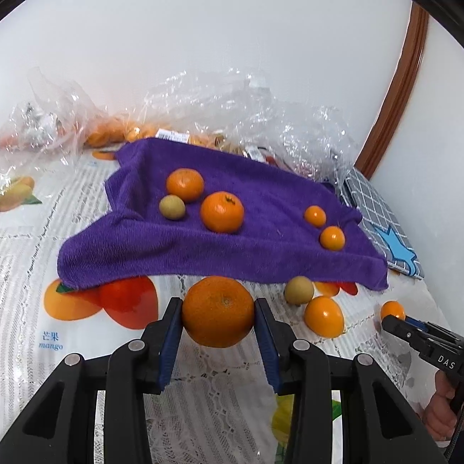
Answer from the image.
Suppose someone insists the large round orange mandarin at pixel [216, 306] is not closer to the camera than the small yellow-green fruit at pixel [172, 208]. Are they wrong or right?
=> Wrong.
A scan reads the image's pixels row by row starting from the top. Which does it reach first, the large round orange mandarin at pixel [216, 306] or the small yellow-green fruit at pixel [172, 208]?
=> The small yellow-green fruit.
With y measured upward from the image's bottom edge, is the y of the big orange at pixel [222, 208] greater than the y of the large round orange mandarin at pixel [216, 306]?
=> Yes.
